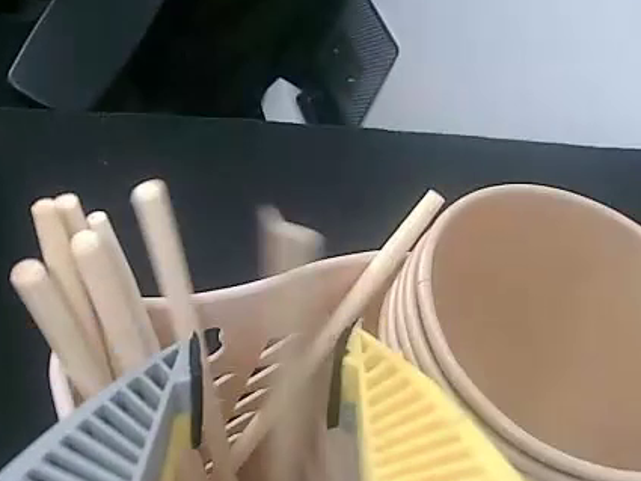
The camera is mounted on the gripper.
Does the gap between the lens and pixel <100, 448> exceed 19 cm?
No
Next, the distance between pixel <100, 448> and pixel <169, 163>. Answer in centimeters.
About 31.3 cm
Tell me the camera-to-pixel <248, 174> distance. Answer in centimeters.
About 40.5 cm
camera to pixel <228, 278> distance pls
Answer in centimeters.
About 35.4 cm
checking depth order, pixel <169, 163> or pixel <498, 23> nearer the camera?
Pixel <169, 163>
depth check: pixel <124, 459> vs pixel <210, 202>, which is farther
Pixel <210, 202>
